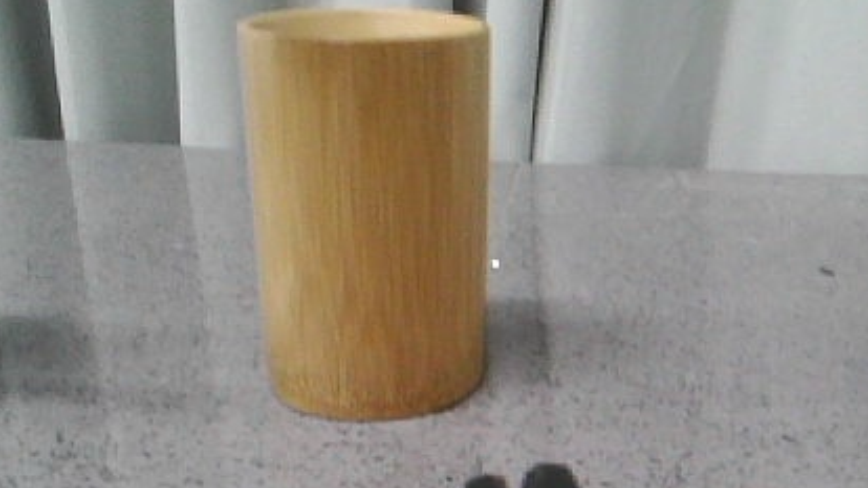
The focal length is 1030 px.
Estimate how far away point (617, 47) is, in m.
0.671
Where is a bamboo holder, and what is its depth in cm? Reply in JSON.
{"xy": [365, 101], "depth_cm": 30.9}
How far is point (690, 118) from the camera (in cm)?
71.0
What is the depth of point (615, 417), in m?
0.359
